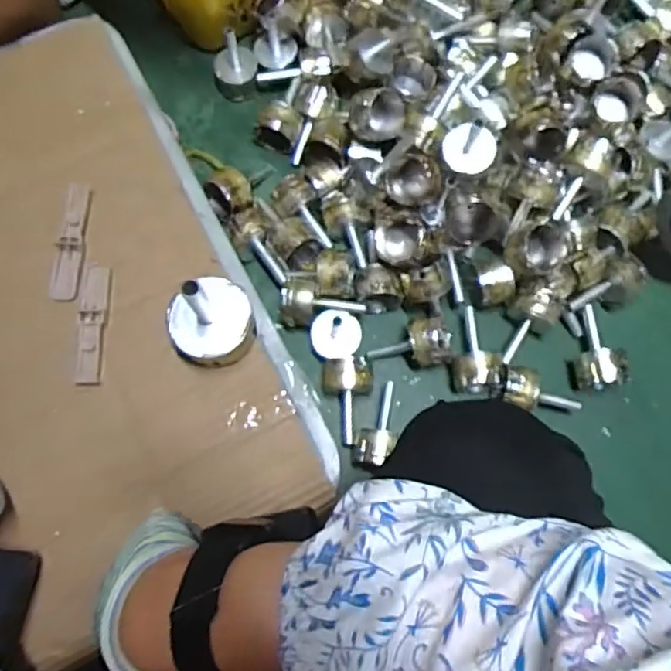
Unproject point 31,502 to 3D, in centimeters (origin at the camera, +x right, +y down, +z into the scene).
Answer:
(-23.1, 12.6, 44.3)

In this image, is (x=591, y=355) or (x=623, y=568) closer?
(x=623, y=568)

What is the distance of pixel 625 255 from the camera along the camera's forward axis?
2.521 feet

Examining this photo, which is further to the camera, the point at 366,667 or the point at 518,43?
the point at 518,43

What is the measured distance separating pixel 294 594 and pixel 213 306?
0.751 feet

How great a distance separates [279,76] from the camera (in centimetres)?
84.5

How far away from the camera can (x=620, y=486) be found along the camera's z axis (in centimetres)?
76.0

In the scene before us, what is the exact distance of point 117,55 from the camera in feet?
1.76

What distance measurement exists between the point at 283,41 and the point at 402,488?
29.51 inches

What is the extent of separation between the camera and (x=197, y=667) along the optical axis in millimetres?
285

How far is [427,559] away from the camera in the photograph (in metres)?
0.24

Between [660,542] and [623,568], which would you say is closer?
[623,568]

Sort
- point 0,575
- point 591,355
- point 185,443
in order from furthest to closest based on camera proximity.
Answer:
point 591,355 > point 185,443 > point 0,575

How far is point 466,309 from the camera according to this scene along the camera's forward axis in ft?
2.51

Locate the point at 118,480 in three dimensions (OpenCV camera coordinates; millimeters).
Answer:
(-168, 112, 451)

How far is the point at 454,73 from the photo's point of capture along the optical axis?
0.75m

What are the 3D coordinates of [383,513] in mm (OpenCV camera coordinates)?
(23, 85, 278)

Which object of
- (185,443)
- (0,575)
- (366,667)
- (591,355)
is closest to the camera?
(366,667)

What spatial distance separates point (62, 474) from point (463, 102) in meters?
0.63

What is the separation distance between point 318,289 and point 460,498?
1.590ft

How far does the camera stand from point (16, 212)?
58.1 cm

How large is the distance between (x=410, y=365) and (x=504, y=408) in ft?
1.36

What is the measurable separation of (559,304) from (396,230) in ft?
0.76
